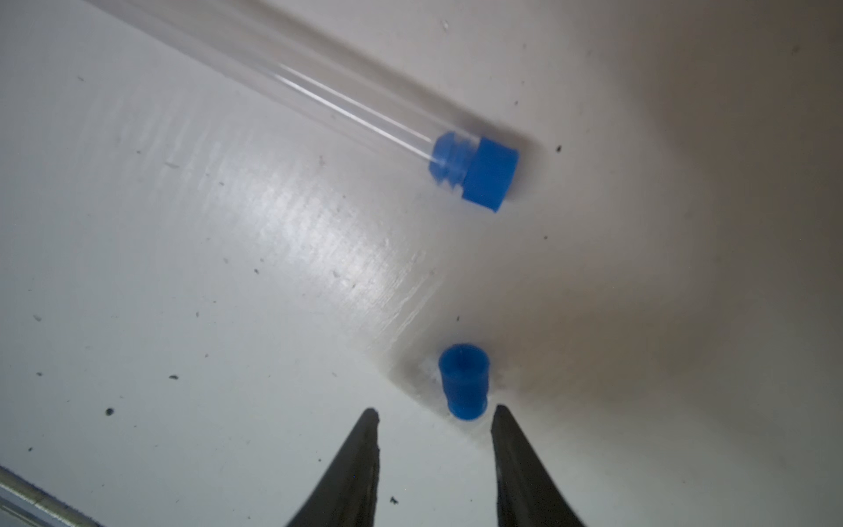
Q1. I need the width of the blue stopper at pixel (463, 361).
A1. 0.6 inches

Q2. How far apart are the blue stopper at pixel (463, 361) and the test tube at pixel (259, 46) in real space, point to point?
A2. 4.2 inches

